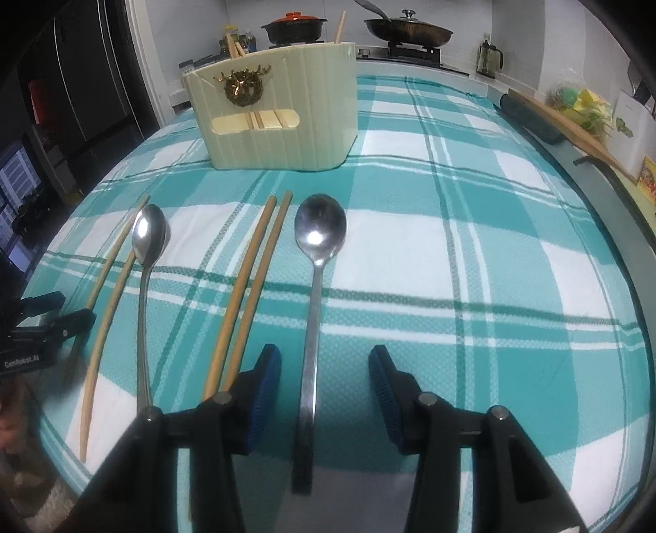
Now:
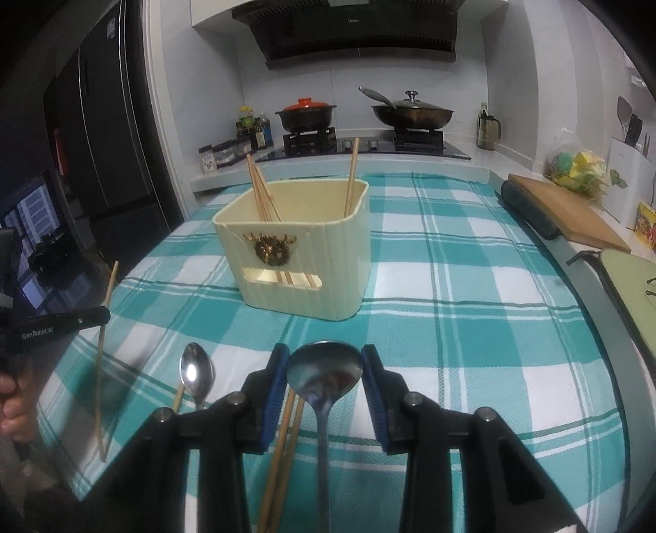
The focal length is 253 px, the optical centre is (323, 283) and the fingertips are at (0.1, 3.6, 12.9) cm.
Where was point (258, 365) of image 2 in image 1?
[220, 217]
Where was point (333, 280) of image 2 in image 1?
[313, 115]
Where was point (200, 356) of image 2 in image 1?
[153, 211]
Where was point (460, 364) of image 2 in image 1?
[469, 219]
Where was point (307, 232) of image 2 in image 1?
[283, 58]
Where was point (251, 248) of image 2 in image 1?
[220, 90]
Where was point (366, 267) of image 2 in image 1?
[353, 133]
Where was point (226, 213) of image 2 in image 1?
[199, 72]
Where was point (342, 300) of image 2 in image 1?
[325, 145]
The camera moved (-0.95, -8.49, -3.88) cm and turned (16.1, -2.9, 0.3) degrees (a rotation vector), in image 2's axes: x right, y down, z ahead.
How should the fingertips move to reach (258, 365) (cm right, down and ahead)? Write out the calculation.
In image 1: (220, 217)
Lens distortion: too large to triangulate
Estimated depth ≈ 25.0 cm
Right of the camera ≈ -6.9 cm
Down from the camera ≈ 8.7 cm
From the fingertips = (right, down, depth) - fingertips = (-6.9, 8.7, 25.0) - (0.1, 3.6, 12.9) = (-7.0, 5.1, 12.1) cm
Between the fingers? no
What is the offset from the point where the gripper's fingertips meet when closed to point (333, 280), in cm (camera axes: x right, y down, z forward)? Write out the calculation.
In image 1: (313, 115)
Lens distortion: too large to triangulate
Estimated depth ≈ 25.0 cm
Right of the camera = (x - centre x) × depth / focal length = (333 - 323) × 25.0 / 253 = 1.0 cm
Down from the camera = (y - centre y) × depth / focal length = (280 - 283) × 25.0 / 253 = -0.3 cm
From the fingertips = (right, down, depth) - fingertips = (1.0, -0.3, 25.0) - (0.1, 3.6, 12.9) = (0.9, -3.9, 12.1) cm
Between the fingers? no
